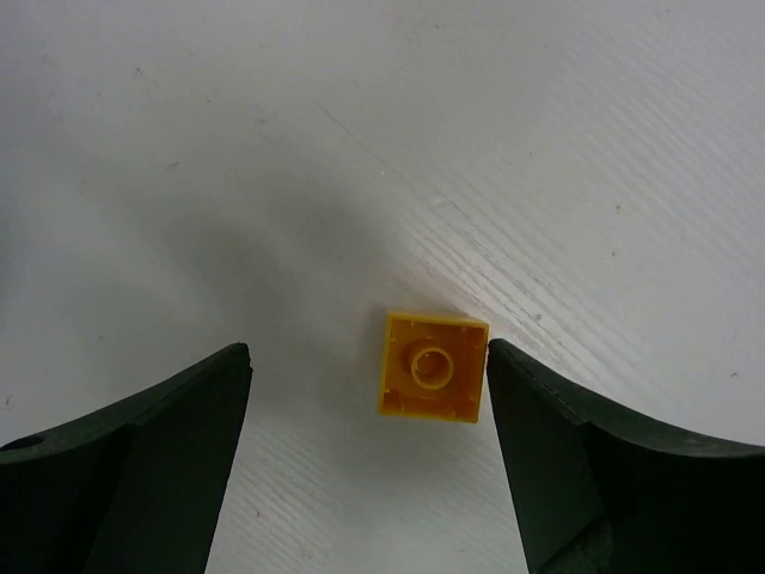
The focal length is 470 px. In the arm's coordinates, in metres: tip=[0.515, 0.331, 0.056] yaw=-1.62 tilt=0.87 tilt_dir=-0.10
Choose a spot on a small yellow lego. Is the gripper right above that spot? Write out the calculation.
Small yellow lego: pixel (434, 359)
Going straight down, the gripper lands at: (367, 344)
Offset right in the image: about 0.022 m
Offset up in the image: about -0.004 m
Image right, in the arm's axes = (cos(yaw), sin(yaw)) = (cos(-1.62), sin(-1.62)) = (-0.049, -0.999)
Image up, in the arm's axes = (-sin(yaw), cos(yaw)) = (0.999, -0.049)
Move = offset right * image right + offset up * image up = 0.022 * (-0.049, -0.999) + (-0.004) * (0.999, -0.049) = (-0.005, -0.022) m
Goal = tip + move = (0.515, 0.331) + (-0.005, -0.022) = (0.510, 0.309) m
Distance to move = sqrt((-0.005)^2 + (-0.022)^2) = 0.023 m
Lined up (within 0.02 m)? 0.023 >= 0.02, so no
